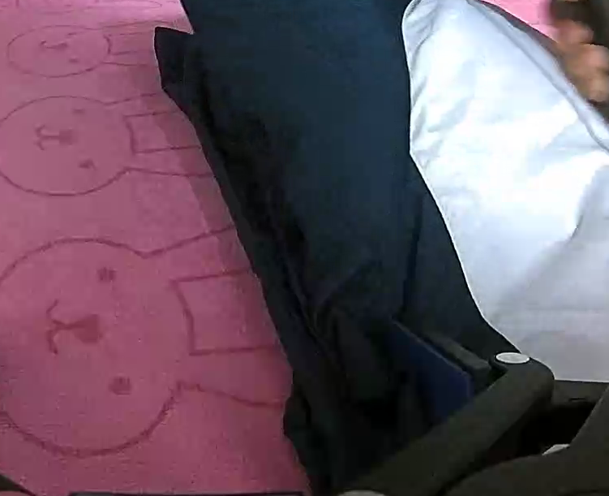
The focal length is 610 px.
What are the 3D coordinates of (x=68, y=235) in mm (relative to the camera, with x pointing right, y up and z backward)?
(-72, 3, -177)

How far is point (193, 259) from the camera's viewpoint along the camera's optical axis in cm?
18.0

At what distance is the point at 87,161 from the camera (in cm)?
20.9

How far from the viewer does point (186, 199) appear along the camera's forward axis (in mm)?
202

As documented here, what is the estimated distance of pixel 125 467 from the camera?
124 mm

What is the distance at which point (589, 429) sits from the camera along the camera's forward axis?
75 mm

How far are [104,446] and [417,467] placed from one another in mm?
83

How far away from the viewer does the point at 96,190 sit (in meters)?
0.20

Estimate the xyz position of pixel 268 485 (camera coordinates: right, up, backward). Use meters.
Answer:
(-0.006, -0.053, -0.128)

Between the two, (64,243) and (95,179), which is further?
(95,179)

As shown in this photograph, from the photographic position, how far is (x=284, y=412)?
0.14 metres

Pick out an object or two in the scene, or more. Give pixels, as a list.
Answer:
- navy garment (311, 143)

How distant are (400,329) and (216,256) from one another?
76mm

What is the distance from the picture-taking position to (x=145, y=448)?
129 millimetres

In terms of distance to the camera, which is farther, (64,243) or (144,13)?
(144,13)

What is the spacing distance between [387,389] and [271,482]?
3.3cm

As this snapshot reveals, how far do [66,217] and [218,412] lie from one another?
8.6cm

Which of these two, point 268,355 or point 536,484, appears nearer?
point 536,484
